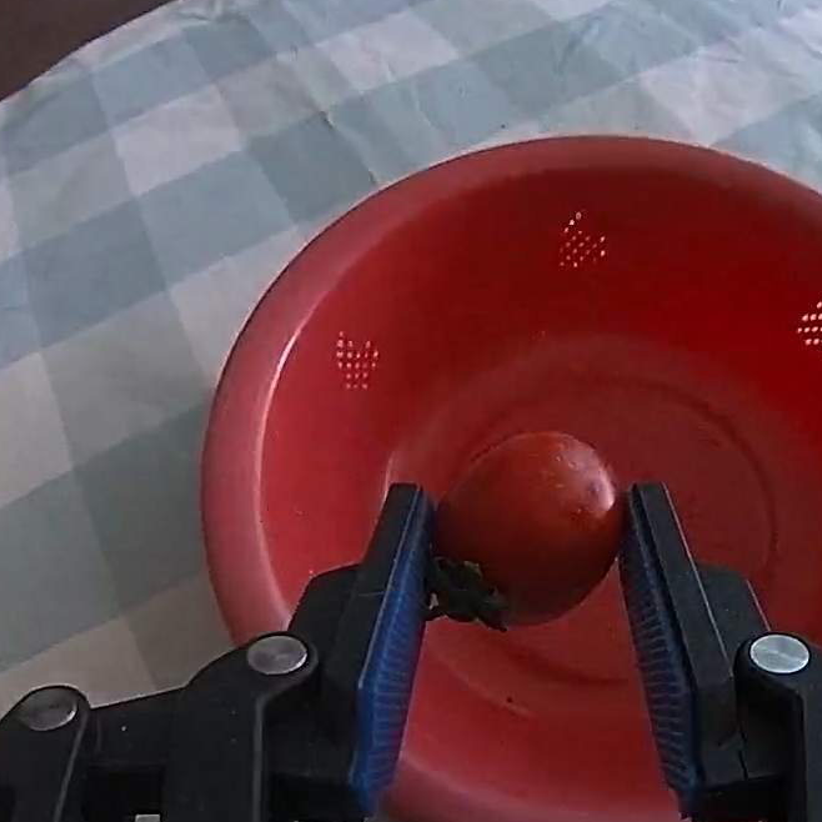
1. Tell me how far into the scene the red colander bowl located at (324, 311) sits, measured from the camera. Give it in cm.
20.4 centimetres
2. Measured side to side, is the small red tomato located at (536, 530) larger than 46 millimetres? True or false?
false
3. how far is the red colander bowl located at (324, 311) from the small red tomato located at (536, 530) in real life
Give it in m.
0.117 metres
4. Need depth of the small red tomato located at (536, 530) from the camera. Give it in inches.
4.2 inches
